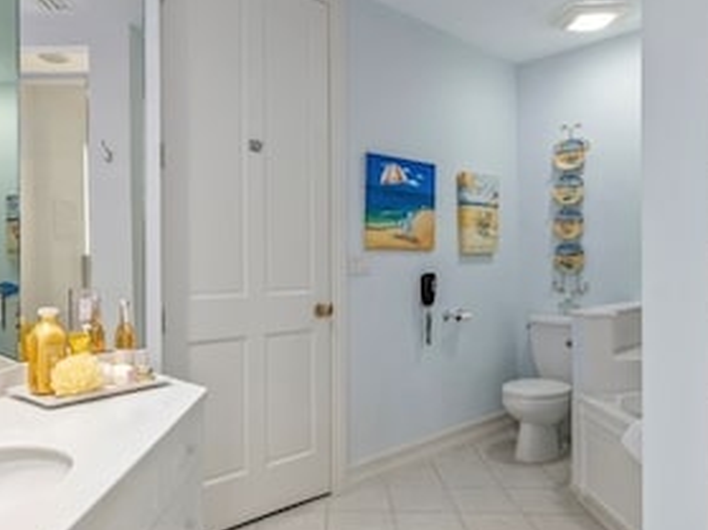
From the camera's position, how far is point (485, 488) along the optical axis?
3.05 metres

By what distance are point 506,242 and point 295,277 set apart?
186 centimetres

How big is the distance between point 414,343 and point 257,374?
1.16 metres

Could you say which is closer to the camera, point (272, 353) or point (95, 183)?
point (95, 183)

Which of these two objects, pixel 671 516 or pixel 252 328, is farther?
pixel 252 328

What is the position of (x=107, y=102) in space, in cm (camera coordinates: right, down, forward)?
(-84, -55, 190)

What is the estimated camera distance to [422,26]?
3.47m

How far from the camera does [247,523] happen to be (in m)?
2.56

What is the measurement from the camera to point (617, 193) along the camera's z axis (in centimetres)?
370

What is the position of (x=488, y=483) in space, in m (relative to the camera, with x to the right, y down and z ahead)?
(0.69, 1.14, 3.12)

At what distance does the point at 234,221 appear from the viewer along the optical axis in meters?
2.49

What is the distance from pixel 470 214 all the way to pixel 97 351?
2584 millimetres

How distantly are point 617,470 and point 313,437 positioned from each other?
135 centimetres

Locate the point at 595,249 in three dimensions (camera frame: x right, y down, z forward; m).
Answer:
(1.51, -0.10, 3.80)

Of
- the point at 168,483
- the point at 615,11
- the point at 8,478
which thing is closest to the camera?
the point at 8,478

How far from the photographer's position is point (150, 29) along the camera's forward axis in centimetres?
205

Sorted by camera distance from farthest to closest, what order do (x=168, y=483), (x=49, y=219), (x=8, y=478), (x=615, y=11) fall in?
1. (x=615, y=11)
2. (x=49, y=219)
3. (x=168, y=483)
4. (x=8, y=478)

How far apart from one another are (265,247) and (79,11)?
1.19 meters

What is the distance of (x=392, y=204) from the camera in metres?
3.24

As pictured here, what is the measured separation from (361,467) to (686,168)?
7.61 feet

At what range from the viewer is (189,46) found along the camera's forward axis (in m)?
2.33

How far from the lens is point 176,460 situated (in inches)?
57.9

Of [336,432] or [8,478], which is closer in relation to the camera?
[8,478]
